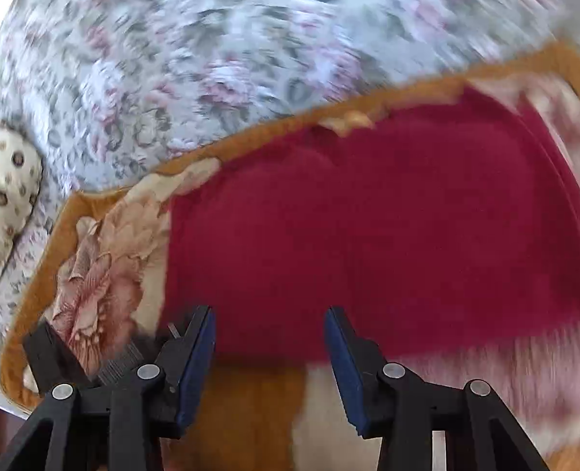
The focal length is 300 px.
Please report the distance between the lens and the point at (53,122).
(A) 68 mm
(B) 129 mm
(C) 465 mm
(D) 245 mm
Answer: C
What distance separates the point at (37,80) from the camera?
(A) 400 mm
(B) 827 mm
Answer: A
How far off is the point at (378,101) from whoever took this picture?
(A) 805 mm
(B) 356 mm
(C) 535 mm
(D) 1210 mm
Answer: B
Tell me if the point at (518,263) is nearer to the camera than 70 mm.
(A) Yes
(B) No
Answer: B
Measure how far the point at (178,415) and the point at (378,101) are from each other.
(A) 396 mm
(B) 194 mm
Answer: A
Estimate depth: the point at (178,415).
(A) 15 mm
(B) 8 mm
(C) 31 mm
(D) 63 mm
Answer: D
Estimate the camera's range to the point at (239,453).
(A) 193 mm
(B) 376 mm
Answer: A
